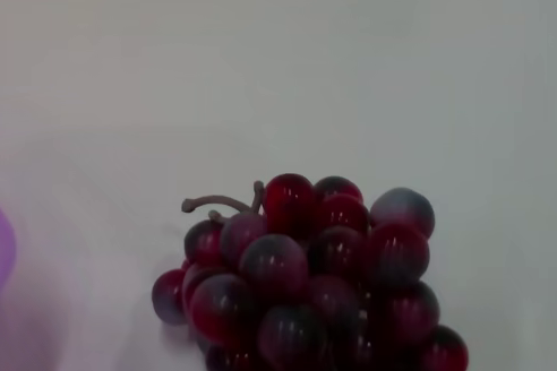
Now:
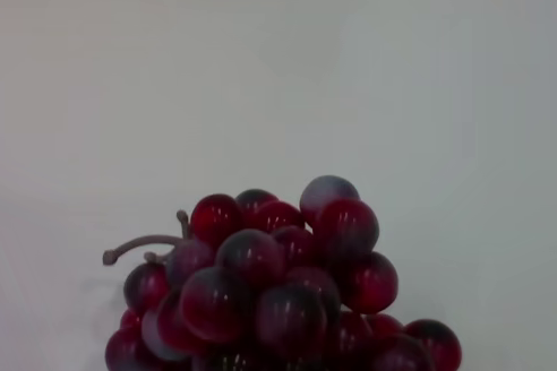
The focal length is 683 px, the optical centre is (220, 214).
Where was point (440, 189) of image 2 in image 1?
[529, 165]
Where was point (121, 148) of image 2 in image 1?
[201, 124]
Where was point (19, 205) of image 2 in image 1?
[105, 183]
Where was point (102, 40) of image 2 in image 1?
[176, 8]
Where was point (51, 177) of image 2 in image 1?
[134, 154]
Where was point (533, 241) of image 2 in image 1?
out of view
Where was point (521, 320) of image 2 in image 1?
out of view
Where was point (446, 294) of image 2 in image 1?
[535, 277]
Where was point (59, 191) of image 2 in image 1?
[142, 169]
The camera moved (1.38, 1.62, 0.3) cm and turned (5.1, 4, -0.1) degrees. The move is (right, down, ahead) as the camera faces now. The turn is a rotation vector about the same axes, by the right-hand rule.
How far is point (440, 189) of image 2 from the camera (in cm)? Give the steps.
Same point in image 1: (529, 165)
Lens distortion: small
Without the rotation = (529, 165) rotated by (-5.1, -4, 0.1) degrees = (473, 227)
Disparity in y = 227 - 189 = 38 px
Pixels from centre = 227 - 214 = 13 px
Depth = (focal length · move down - pixels from centre · move ahead) / disparity = (683 · 1.62 - 13 · 0.3) / 38 = (1106.46 - 3.9) / 38 = 1102.56 / 38 = 29.0 cm
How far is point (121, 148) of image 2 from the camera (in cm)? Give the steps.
Same point in image 1: (201, 124)
Lens distortion: small
Without the rotation = (201, 124) rotated by (-5.1, -4, 0.1) degrees = (154, 185)
Disparity in y = 185 - 148 = 37 px
Pixels from centre = 185 - 214 = -29 px
Depth = (focal length · move down - pixels from centre · move ahead) / disparity = (683 · 1.62 - (-29) · 0.3) / 37 = (1106.46 - (-8.7)) / 37 = 1115.16 / 37 = 30.1 cm
